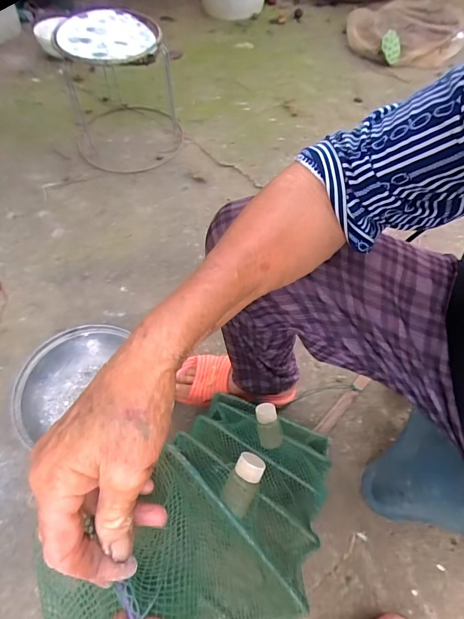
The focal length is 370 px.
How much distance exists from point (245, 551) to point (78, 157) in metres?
0.936

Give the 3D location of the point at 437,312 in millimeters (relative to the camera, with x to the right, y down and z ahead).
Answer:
(189, 3, 345)

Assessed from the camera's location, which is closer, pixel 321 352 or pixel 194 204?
pixel 321 352

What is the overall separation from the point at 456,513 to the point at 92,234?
0.813 m

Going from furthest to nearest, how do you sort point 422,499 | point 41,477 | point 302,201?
point 422,499, point 302,201, point 41,477

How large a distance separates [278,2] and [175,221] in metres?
1.149

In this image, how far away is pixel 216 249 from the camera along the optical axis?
25.1cm

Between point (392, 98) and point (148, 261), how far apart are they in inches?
37.09

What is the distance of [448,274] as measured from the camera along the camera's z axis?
1.204ft

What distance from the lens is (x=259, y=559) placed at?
334mm

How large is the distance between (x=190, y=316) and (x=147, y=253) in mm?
635

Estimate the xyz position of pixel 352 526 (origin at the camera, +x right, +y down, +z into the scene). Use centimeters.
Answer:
(18.9, 33.9, 59.1)

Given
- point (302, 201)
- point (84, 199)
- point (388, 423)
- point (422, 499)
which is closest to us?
point (302, 201)

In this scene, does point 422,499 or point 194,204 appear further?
point 194,204

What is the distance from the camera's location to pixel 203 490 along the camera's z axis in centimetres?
35.5

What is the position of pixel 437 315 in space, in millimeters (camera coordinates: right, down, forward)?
(187, 6, 344)

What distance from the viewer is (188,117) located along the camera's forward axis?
1.044 m

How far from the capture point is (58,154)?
930 mm

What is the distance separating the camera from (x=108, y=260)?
807 millimetres

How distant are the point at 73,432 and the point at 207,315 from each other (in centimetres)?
9.5

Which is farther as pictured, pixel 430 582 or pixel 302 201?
pixel 430 582

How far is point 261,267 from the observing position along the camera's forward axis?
0.837 feet

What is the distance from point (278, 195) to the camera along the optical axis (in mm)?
265
